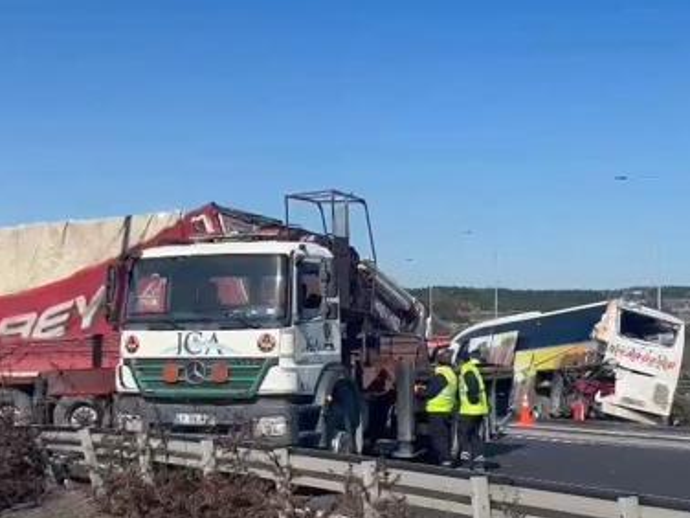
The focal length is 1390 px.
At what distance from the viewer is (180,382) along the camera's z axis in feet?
48.7

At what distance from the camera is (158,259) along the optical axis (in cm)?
1547

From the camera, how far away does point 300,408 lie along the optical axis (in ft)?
48.3

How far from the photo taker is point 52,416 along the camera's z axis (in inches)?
683

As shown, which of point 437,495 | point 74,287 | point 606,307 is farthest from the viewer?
point 606,307

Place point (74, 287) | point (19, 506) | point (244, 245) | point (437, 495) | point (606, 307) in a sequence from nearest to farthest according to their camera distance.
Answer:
1. point (437, 495)
2. point (19, 506)
3. point (244, 245)
4. point (74, 287)
5. point (606, 307)

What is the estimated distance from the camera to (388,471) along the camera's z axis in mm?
8799

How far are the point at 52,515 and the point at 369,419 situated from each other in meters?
6.50

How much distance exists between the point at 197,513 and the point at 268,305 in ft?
22.9

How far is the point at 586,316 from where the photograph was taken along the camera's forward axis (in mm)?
36834

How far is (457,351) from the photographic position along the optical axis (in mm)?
22207

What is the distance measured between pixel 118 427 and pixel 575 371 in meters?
24.5

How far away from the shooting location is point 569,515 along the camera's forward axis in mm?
8045

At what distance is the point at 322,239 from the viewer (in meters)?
17.3

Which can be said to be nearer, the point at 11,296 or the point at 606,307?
the point at 11,296

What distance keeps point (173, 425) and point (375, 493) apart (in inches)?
262

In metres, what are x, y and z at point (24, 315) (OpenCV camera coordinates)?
(-4.53, 0.79, 19.36)

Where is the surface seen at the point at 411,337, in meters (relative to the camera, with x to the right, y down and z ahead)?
(0.91, 1.07, 19.12)

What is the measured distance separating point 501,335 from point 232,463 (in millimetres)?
26087

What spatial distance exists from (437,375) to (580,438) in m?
12.3

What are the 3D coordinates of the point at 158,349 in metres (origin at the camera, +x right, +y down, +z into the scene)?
(-2.03, 0.99, 15.02)

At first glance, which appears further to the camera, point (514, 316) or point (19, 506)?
point (514, 316)

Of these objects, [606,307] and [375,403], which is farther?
[606,307]
